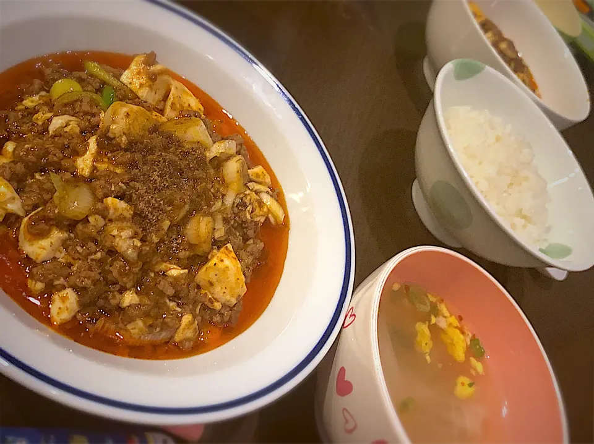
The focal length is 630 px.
distance the point at (378, 44) to the white rice at pixel (502, 170): 0.124 m
true distance the point at (129, 68) to the point at (302, 172): 0.098 m
closest to lens, the white rice or the point at (419, 350): the point at (419, 350)
distance camera to the point at (129, 68): 0.306 m
the point at (302, 172) camera range: 0.317 m
the point at (378, 44) camera depth: 0.410 m
